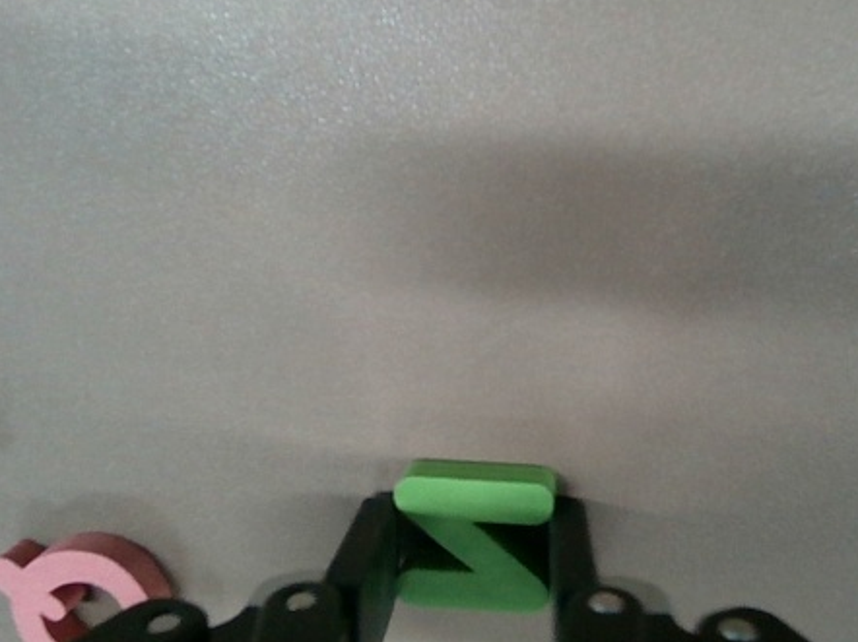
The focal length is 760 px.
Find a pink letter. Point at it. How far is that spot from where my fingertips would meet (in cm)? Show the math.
Where the fingertips would meet: pixel (471, 566), depth ≈ 16.4 cm
Pink letter: pixel (76, 592), depth ≈ 16.3 cm
Ahead = object depth − fingertip depth = 16.3 − 16.4 = -0.1 cm
Right of the fingertips ≈ -8.6 cm
Down from the fingertips ≈ 0.6 cm
Total distance = √(ahead² + right² + down²) = √((-0.1)² + (-8.6)² + 0.6²) = 8.6 cm
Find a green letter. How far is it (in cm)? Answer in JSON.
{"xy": [474, 536], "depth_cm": 14.9}
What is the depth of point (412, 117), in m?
0.141
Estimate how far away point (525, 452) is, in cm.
15.3
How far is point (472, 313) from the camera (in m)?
0.148
